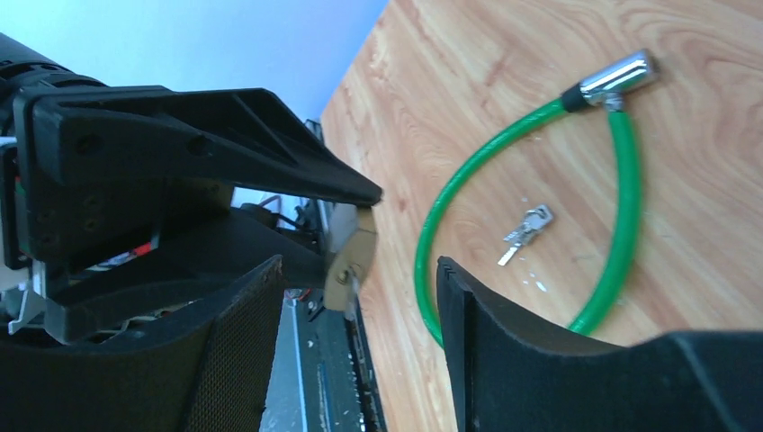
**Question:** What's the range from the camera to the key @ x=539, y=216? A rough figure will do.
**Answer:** 29 centimetres

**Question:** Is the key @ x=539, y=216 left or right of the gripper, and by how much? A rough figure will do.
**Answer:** Right by 13 centimetres

